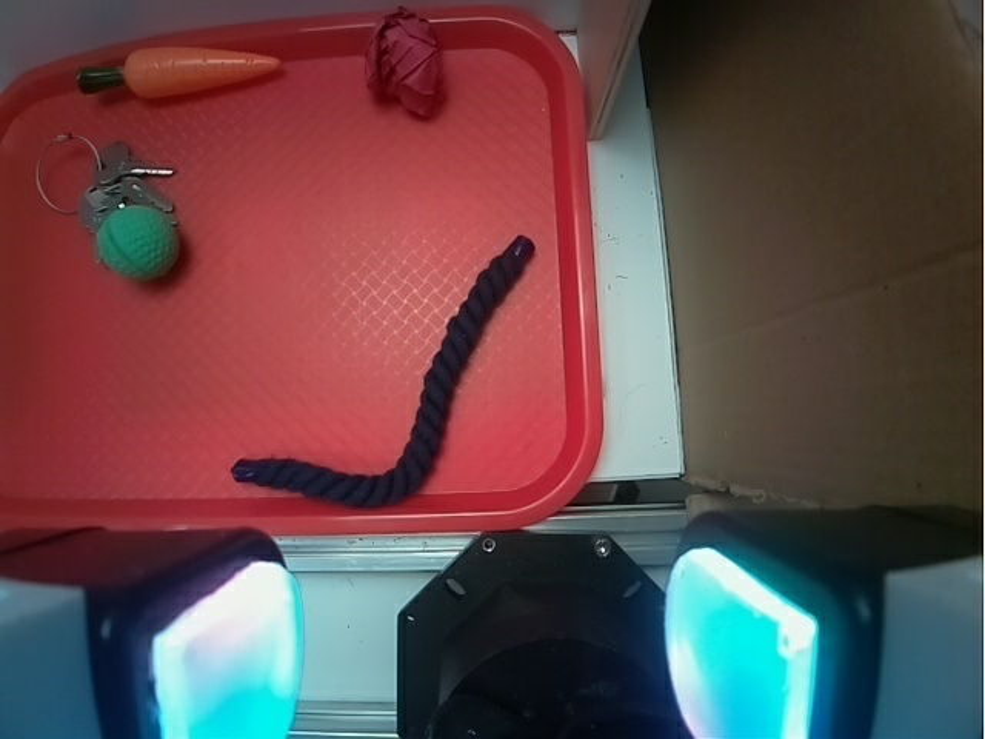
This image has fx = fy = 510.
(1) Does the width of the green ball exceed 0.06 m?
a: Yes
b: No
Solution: b: No
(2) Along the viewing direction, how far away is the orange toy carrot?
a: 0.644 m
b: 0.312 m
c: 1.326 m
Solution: b: 0.312 m
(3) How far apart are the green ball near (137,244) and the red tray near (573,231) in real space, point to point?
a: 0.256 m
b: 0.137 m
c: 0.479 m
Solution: a: 0.256 m
